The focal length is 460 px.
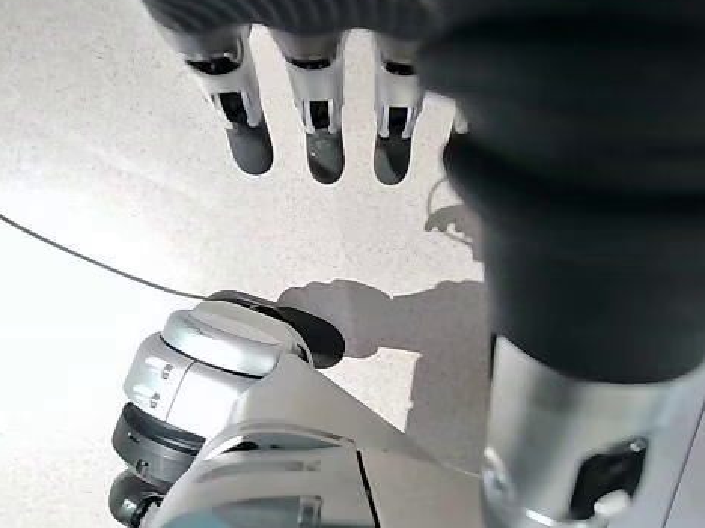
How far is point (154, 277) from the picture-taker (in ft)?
2.079

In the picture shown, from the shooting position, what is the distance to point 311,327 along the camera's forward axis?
0.681 m

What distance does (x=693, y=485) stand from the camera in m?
0.535

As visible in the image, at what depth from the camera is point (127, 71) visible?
2.126ft

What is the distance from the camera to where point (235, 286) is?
659 mm

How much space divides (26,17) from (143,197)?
269 mm

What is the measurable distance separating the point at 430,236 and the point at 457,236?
44mm

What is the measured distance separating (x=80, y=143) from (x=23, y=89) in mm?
95

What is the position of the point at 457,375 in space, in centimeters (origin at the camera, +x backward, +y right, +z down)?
(-71.9, 16.6, 17.7)

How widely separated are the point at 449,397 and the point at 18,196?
2.191 ft

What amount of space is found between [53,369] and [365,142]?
1.776 feet

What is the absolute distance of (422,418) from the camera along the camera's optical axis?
706 millimetres

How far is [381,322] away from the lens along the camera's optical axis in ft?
2.333

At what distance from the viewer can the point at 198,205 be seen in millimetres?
657

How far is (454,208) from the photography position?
748 mm

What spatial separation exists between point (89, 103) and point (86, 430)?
436mm

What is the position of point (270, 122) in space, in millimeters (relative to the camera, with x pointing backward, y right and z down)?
(-701, -122, -208)

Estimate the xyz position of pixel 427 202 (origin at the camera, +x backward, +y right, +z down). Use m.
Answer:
(-0.739, 0.117, -0.097)
